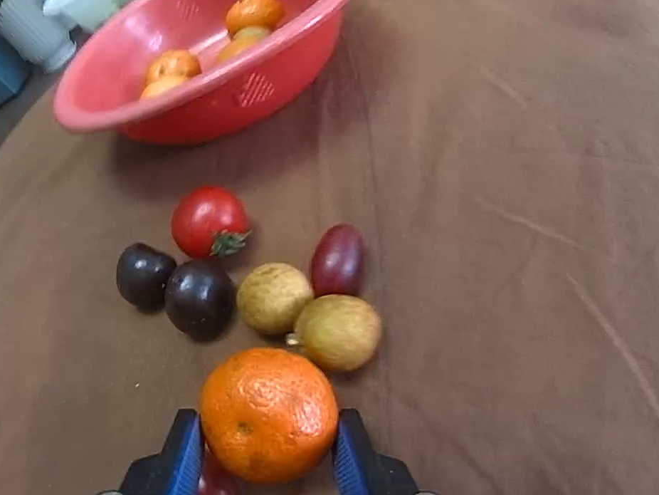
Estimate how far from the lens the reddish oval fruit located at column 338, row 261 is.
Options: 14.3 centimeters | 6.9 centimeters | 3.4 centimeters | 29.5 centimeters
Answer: 14.3 centimeters
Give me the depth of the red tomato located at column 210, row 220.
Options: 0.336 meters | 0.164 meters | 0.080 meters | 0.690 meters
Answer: 0.164 meters
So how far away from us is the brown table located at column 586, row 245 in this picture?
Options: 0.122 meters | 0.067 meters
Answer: 0.122 meters
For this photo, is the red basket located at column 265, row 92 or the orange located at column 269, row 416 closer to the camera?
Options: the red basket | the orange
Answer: the orange
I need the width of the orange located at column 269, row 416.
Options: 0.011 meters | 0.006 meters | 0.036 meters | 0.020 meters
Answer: 0.036 meters
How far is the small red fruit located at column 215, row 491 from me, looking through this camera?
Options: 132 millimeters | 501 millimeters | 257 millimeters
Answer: 132 millimeters
